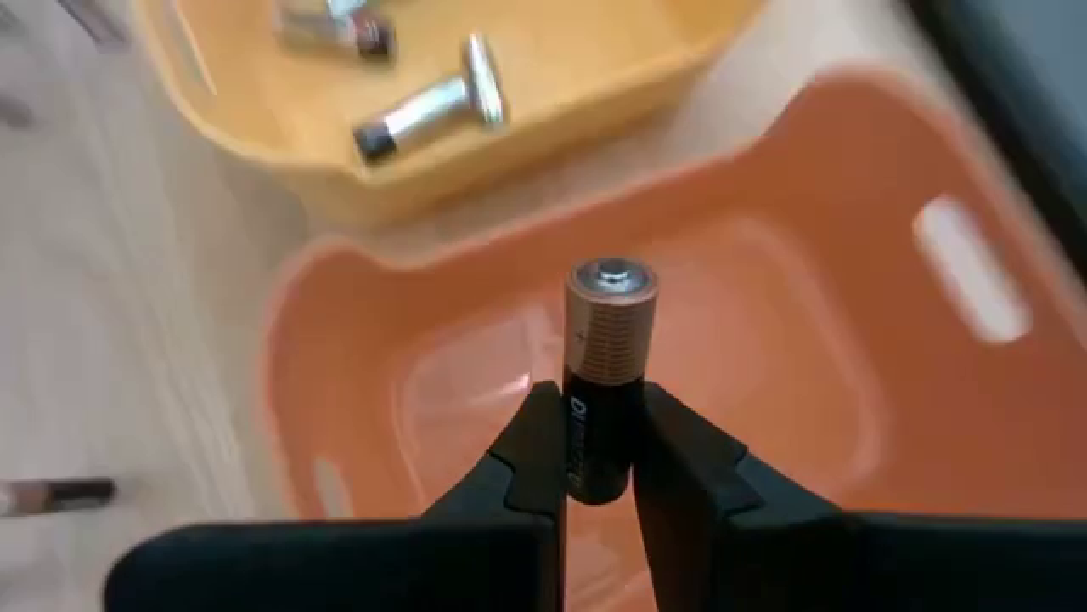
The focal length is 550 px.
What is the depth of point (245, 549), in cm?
3.4
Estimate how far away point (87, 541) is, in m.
0.180
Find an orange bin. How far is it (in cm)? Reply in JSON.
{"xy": [870, 334], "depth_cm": 20.3}
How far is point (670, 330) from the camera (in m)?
0.212
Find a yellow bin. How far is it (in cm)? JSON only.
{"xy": [602, 60], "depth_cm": 23.8}
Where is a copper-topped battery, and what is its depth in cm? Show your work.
Pixel: (608, 283)
Edges: (608, 385), (612, 259)
Size in the image = √((612 − 608)² + (385 − 259)²) = 126 px
Real size ≈ 1.9 cm
Depth = focal length × real size ÷ size in the image = 550 × 1.9 ÷ 126 = 8.3 cm
